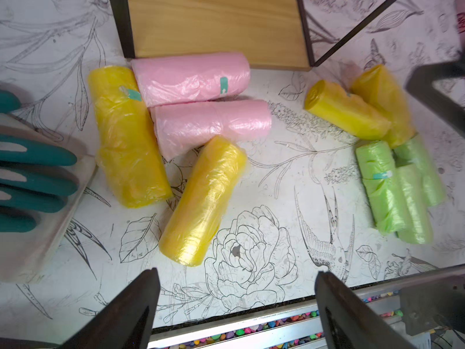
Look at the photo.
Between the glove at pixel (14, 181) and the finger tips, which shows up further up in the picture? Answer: the glove at pixel (14, 181)
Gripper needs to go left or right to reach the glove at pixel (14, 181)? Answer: left
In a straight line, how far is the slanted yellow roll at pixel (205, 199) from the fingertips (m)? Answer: approx. 0.13 metres
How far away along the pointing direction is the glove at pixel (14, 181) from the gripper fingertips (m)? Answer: approx. 0.09 metres
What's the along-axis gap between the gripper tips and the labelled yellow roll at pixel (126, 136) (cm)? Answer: approx. 13 centimetres
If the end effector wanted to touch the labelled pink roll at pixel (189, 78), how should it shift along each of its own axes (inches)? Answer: left 2 inches, then up 3 inches, then forward 7 inches
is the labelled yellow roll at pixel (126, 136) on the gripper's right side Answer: no
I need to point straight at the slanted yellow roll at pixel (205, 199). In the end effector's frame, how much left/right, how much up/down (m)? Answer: left 0.04 metres, then down 0.04 metres
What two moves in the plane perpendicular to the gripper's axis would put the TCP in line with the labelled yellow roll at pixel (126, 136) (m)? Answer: left 0.11 metres, then up 0.03 metres
